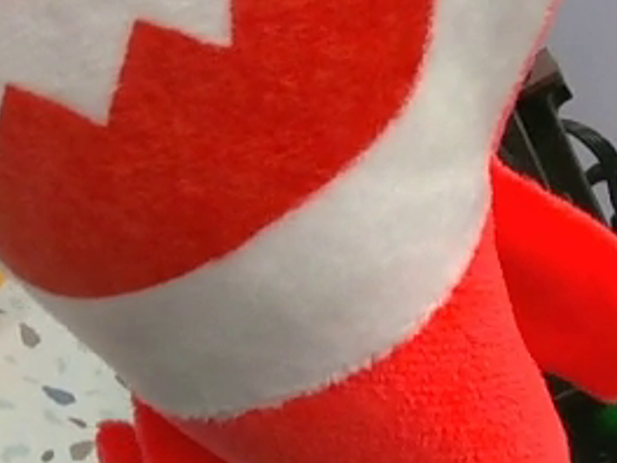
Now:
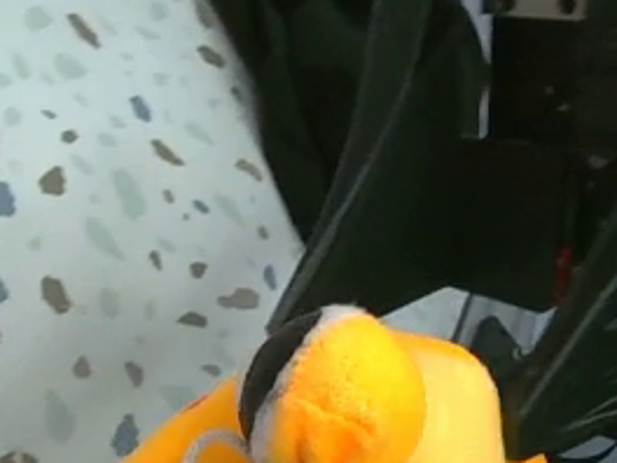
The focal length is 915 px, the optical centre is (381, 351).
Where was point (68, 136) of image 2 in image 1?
out of view
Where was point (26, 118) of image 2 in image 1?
out of view
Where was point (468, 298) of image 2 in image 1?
out of view
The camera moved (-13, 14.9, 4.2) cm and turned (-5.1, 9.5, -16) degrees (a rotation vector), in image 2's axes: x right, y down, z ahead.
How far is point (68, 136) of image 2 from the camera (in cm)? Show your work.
Same point in image 1: out of view, so can't triangulate
Depth by eye ≈ 39.4 cm
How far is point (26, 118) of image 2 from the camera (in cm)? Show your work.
Same point in image 1: out of view, so can't triangulate
Depth by eye ≈ 37.8 cm
